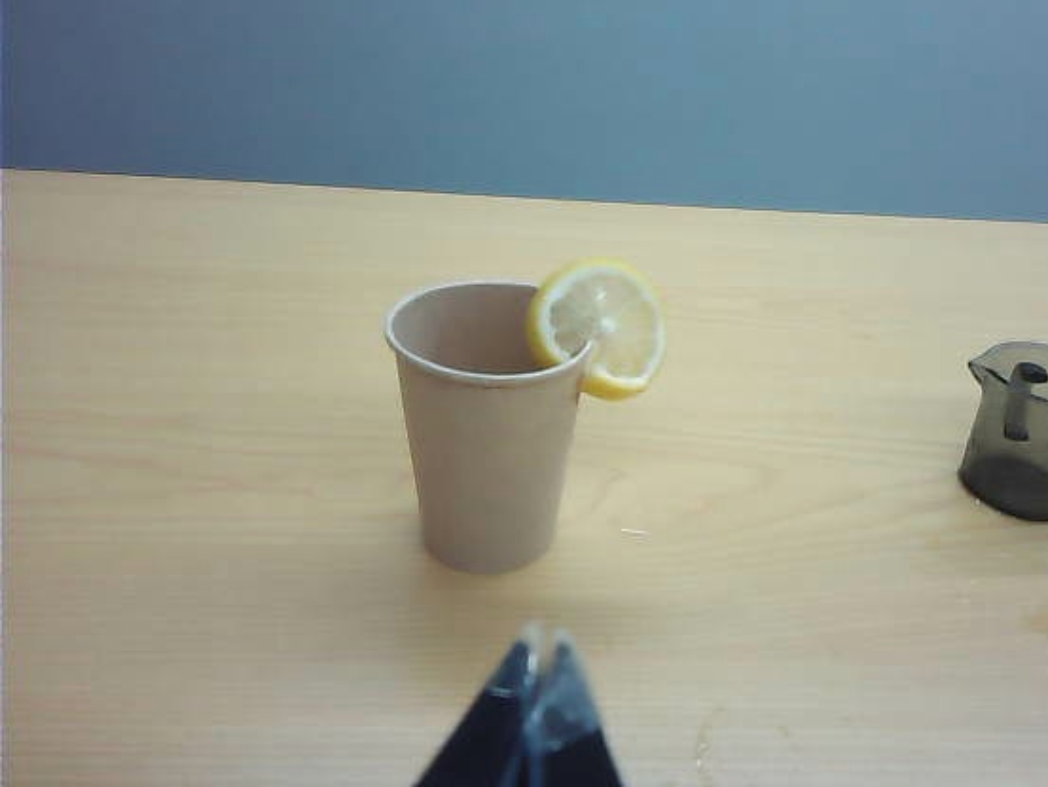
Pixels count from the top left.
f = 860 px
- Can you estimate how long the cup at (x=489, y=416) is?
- It's about 0.111 m long.
